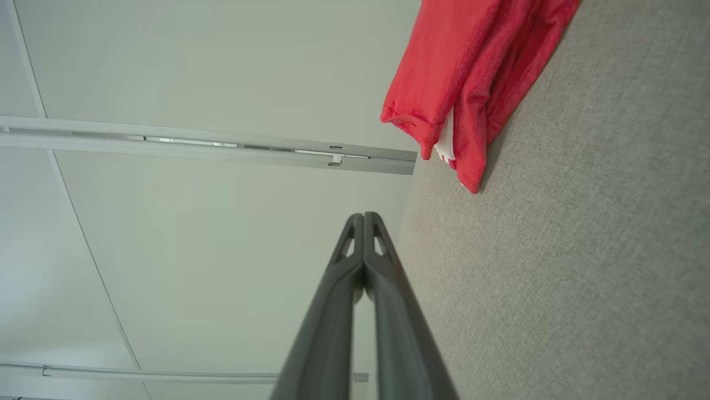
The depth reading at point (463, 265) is 22 centimeters.
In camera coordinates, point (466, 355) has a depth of 21 centimeters.
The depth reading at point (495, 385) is 18 centimeters.
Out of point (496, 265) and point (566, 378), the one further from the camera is point (496, 265).
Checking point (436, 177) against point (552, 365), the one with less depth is point (552, 365).
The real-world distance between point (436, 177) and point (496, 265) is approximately 11 centimeters.
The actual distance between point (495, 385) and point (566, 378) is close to 6 centimeters.
